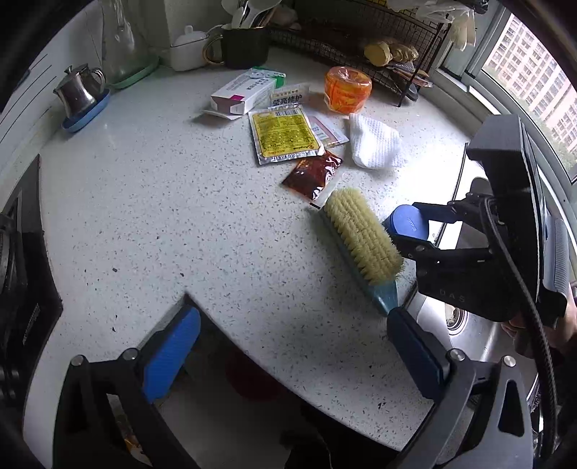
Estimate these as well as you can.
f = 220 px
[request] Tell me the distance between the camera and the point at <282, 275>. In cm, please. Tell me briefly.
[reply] That's 17.9 centimetres.
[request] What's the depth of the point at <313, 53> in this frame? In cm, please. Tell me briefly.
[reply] Estimated at 32.2 centimetres.
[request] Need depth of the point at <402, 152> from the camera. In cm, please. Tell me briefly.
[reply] Approximately 22.7 centimetres.
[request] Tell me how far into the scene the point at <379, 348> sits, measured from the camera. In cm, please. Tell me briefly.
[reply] It's 16.3 centimetres away.
